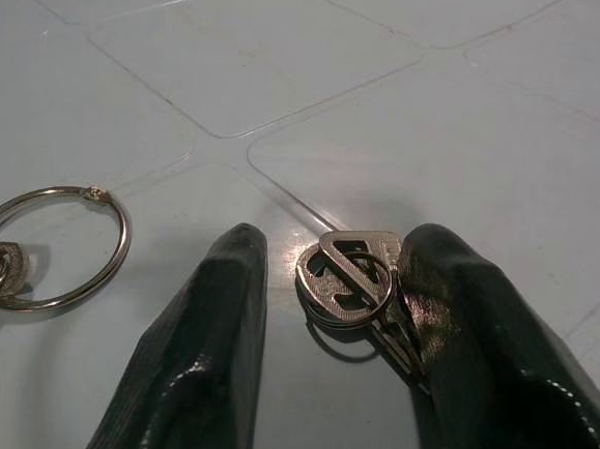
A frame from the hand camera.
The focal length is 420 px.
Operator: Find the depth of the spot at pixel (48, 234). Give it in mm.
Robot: 111
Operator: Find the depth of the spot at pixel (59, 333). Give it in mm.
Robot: 95
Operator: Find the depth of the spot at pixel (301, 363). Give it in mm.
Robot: 92
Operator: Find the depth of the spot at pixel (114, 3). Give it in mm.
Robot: 202
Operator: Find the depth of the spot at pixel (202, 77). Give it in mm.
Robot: 164
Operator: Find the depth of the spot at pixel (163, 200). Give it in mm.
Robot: 121
